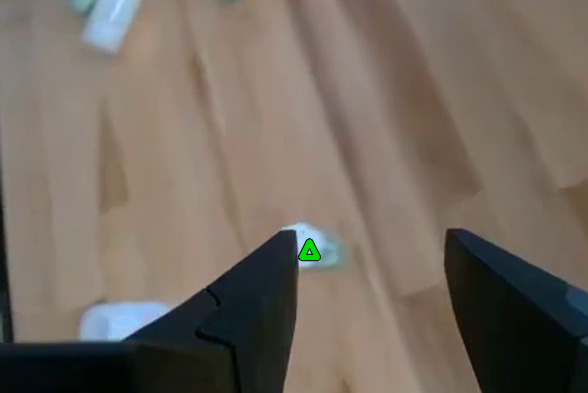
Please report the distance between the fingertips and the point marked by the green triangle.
207 mm

